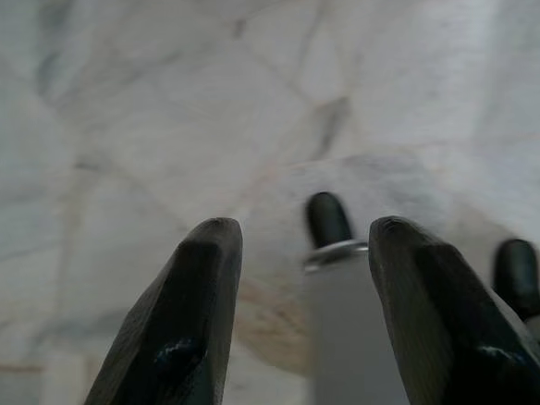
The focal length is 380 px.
- What is the distance between the camera and the point at (60, 97)? Roughly is fine.
- 32in
- which one is more distant the point at (434, 291) or the point at (132, 51)
- The point at (132, 51)
- For the log: distance between the point at (206, 232) and the point at (434, 291)? Roughly is fine.
- 2in
- The point at (33, 212) closer than 45in to the lens?
- Yes
- what depth is the point at (182, 281) at
Roughly is fine.
- 3in
- Give me the depth of the point at (349, 102). Roughly is fine.
- 25in
